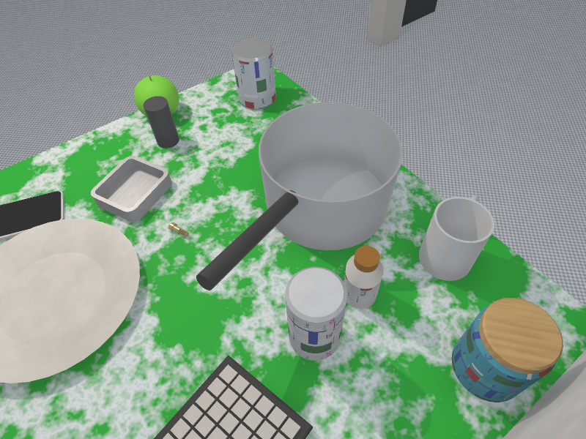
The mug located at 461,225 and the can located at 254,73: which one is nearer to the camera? the mug
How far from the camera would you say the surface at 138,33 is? 2.606 metres
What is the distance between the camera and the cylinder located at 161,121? 0.721 metres
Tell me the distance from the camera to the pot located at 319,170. 0.720 metres
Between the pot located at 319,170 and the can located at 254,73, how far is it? 0.214 metres
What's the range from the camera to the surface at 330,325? 0.447 metres
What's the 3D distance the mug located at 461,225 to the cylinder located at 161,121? 0.507 metres
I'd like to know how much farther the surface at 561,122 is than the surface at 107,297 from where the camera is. 1.432 metres
